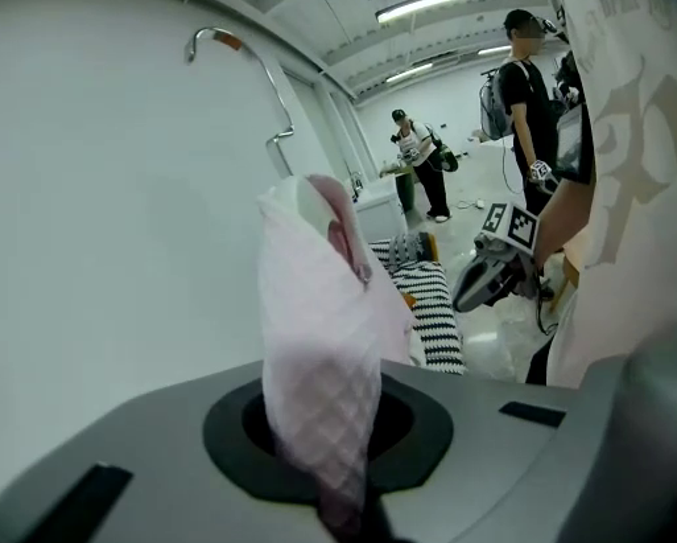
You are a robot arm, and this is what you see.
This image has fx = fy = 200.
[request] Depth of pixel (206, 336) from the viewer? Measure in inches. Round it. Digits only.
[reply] 21
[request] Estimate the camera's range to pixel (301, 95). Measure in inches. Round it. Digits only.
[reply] 76
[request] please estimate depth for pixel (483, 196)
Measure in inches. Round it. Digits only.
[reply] 101
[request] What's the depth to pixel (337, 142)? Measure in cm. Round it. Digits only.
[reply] 281
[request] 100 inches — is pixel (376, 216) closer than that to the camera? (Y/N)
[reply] Y
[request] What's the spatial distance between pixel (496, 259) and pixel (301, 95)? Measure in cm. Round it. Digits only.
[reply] 283
